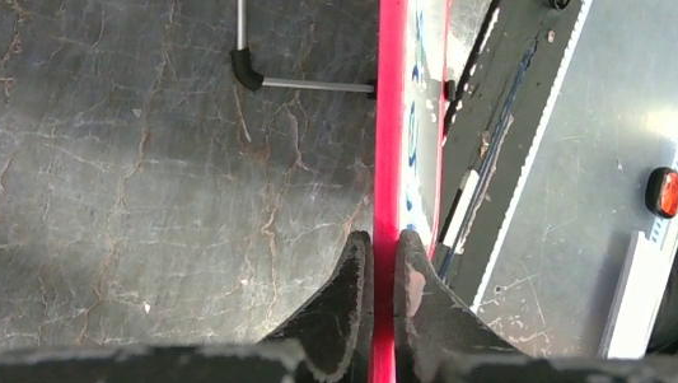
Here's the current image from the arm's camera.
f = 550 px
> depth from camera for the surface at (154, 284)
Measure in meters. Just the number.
0.313
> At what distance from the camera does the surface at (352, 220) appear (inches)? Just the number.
15.5
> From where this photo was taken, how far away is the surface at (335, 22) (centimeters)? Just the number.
35.6
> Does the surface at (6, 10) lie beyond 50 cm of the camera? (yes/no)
no
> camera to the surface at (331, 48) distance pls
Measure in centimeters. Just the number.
35.7
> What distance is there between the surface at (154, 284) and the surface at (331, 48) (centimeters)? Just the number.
17.8
